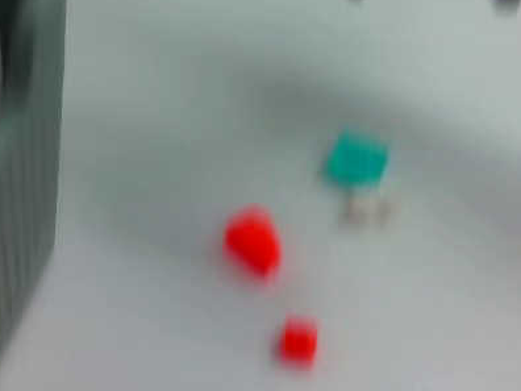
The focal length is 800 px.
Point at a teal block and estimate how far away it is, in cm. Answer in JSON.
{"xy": [357, 162], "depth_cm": 46.4}
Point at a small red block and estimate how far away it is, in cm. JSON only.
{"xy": [251, 241], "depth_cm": 40.3}
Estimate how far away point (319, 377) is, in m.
0.366
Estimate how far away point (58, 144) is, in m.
0.347
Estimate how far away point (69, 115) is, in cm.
48.5
